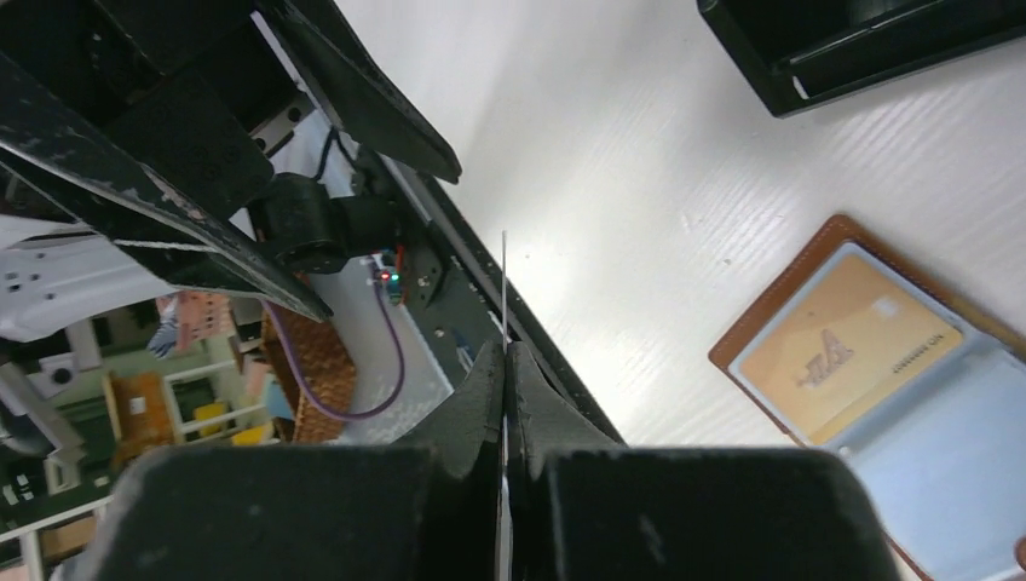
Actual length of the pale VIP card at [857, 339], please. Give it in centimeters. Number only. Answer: 8.4
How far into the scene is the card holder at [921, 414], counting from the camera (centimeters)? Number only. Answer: 22.3
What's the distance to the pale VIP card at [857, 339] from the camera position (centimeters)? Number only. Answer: 23.7
